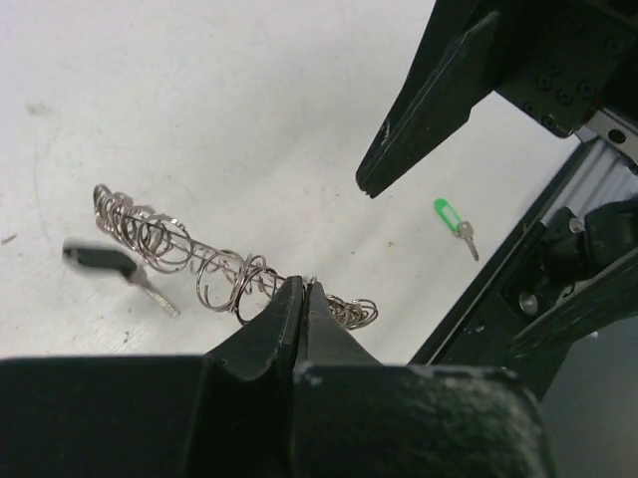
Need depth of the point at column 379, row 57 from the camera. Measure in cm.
54.1 centimeters
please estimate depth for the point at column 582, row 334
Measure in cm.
11.8 centimeters
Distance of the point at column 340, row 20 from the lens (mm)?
535 millimeters
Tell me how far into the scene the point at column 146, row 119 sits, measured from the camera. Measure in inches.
15.9 inches
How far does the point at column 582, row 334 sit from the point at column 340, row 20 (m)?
0.537 meters
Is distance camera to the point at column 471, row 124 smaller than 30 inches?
yes
